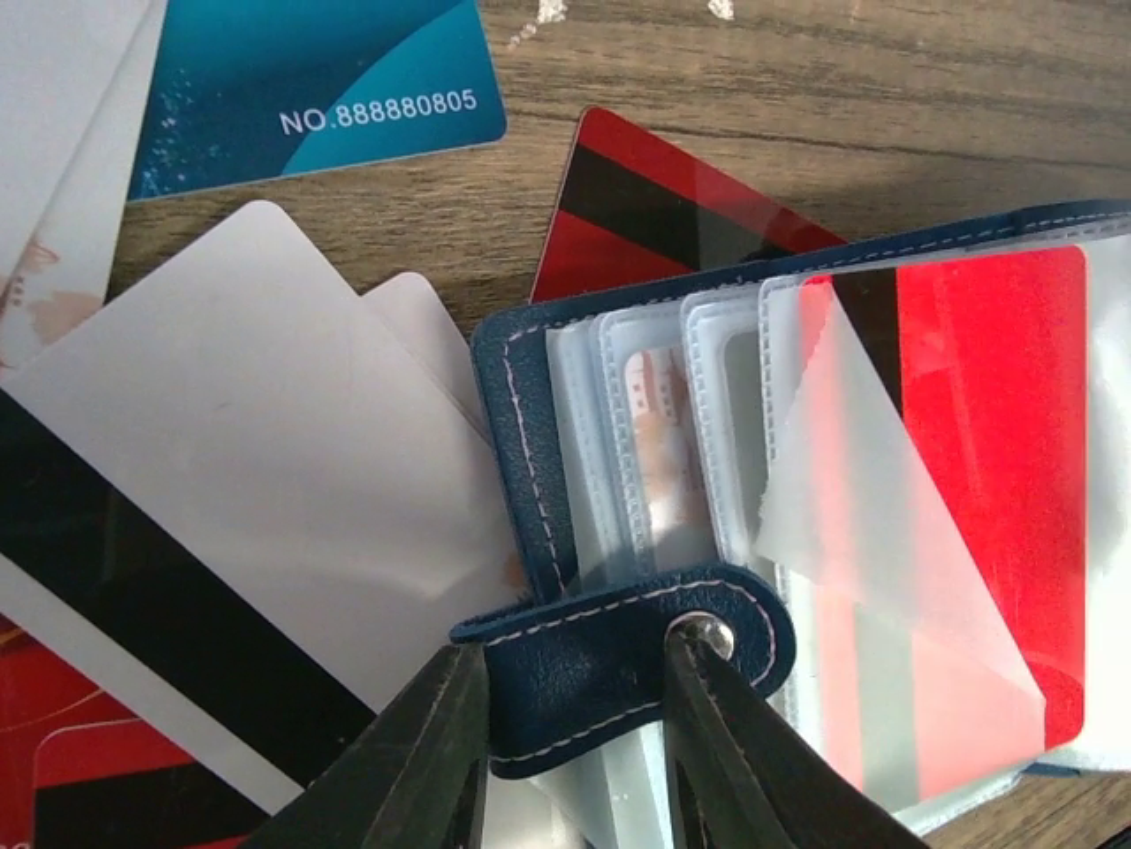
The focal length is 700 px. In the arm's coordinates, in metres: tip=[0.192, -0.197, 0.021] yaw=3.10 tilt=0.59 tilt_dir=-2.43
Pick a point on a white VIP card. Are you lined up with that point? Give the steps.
White VIP card: at (57, 287)
Where the gripper would land: (577, 683)
Gap right in the picture ≈ -0.059 m
Gap up in the picture ≈ 0.053 m
Picture right, in the arm's axes = (cos(yaw), sin(yaw)) = (cos(3.10), sin(3.10)) = (-0.999, 0.042)
Picture up, in the arm's axes = (-sin(yaw), cos(yaw)) = (-0.042, -0.999)
Move = gap right × picture right + gap up × picture up = -0.059 × (-0.999, 0.042) + 0.053 × (-0.042, -0.999) = (0.057, -0.055) m
New position = tip + move = (0.192, -0.197) + (0.057, -0.055) = (0.249, -0.252) m
Distance to move = √(0.057² + (-0.055)²) = 0.079 m
Lined up (within 0.02 m)? 0.079 ≥ 0.02, so no
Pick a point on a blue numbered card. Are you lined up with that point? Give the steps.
Blue numbered card: at (269, 87)
Where the gripper would land: (577, 683)
Gap right in the picture ≈ -0.035 m
Gap up in the picture ≈ 0.080 m
Picture right, in the arm's axes = (cos(yaw), sin(yaw)) = (cos(3.10), sin(3.10)) = (-0.999, 0.042)
Picture up, in the arm's axes = (-sin(yaw), cos(yaw)) = (-0.042, -0.999)
Move = gap right × picture right + gap up × picture up = -0.035 × (-0.999, 0.042) + 0.080 × (-0.042, -0.999) = (0.032, -0.081) m
New position = tip + move = (0.192, -0.197) + (0.032, -0.081) = (0.224, -0.278) m
Distance to move = √(0.032² + (-0.081)²) = 0.087 m
Lined up (within 0.02 m)? 0.087 ≥ 0.02, so no
